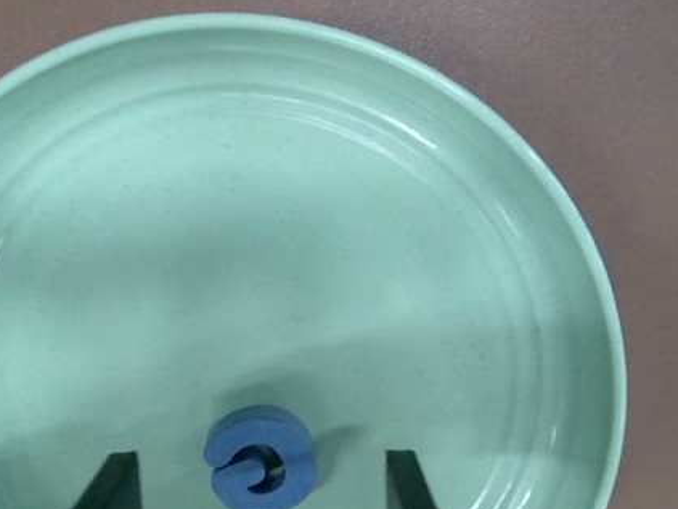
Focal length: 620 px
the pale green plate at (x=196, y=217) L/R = left
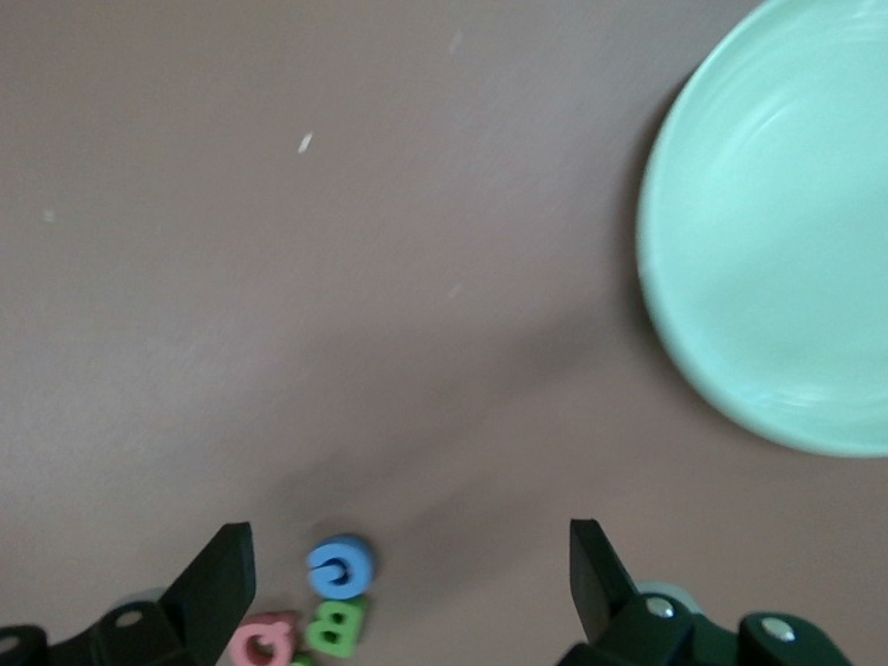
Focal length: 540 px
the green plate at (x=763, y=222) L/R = right
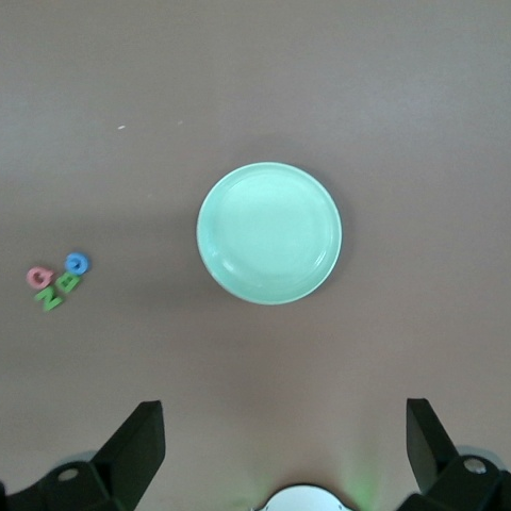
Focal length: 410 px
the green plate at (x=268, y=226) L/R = left
